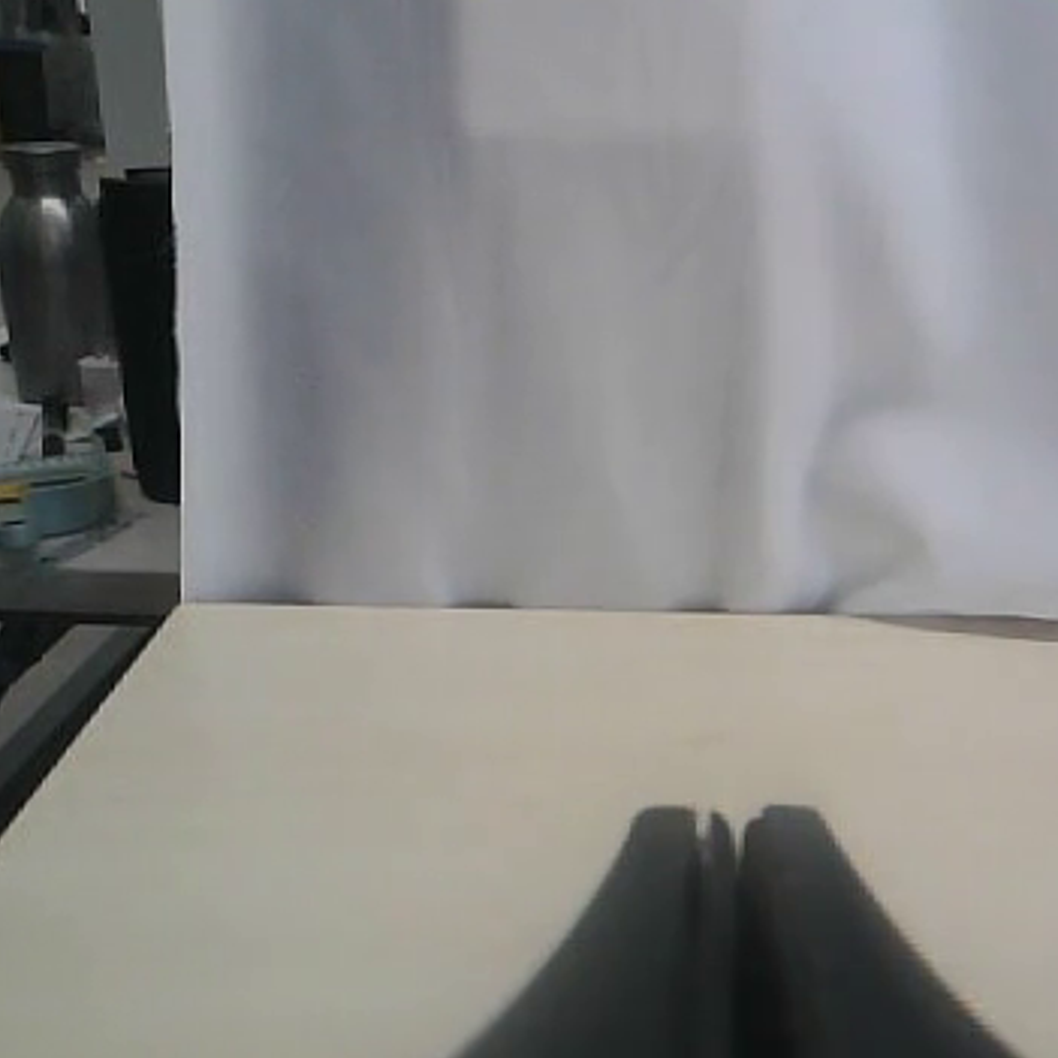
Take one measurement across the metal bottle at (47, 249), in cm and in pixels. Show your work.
Physical size ≈ 17.8 cm
Endpoints: (38, 141), (61, 396)
Size in the image = √((61 - 38)² + (396 - 141)²) = 256 px
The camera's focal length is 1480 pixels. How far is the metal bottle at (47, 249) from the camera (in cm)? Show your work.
Depth = focal length × physical size / size in the image = 1480 × 17.8 / 256 = 102.9 cm
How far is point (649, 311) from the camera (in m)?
0.660
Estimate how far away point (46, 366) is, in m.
1.052
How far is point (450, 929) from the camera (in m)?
0.499
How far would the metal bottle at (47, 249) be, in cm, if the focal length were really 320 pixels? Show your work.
Depth = focal length × physical size / size in the image = 320 × 17.8 / 256 = 22.2 cm
